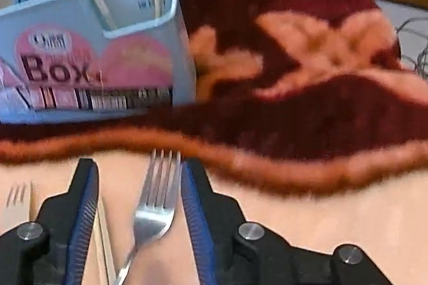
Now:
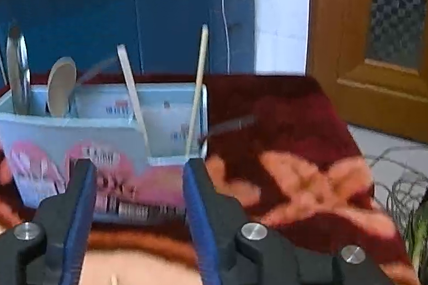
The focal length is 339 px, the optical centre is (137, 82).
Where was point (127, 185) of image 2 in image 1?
[91, 71]
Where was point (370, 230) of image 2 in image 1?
[402, 93]
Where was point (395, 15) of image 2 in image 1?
out of view
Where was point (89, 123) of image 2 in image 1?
[27, 4]
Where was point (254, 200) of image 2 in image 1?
[256, 70]
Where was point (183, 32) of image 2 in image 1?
out of view
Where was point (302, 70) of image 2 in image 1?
out of view
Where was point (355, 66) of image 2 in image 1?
out of view
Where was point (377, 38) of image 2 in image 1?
out of view
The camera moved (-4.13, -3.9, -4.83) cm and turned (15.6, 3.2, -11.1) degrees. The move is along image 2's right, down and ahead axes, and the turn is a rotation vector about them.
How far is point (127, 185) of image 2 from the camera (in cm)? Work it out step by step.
Same point in image 1: (91, 71)
Lens distortion: small
Corrected for the turn = (91, 71) rotated by (-15.6, -3.2, 11.1) degrees = (64, 154)
Parallax in x = 64 − 127 = -63 px
Pixels from centre = 64 − 137 = -73 px
Depth = (focal length × move right − pixels from centre × move ahead) / parallax = (339 × (-4.13) − (-73) × (-4.83)) / (-63) = (-1400.07 − 352.59) / (-63) = -1752.66 / (-63) = 27.8 cm
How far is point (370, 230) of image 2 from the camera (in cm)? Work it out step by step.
Same point in image 1: (402, 93)
Lens distortion: too large to triangulate
Depth by eye ≈ 22.8 cm
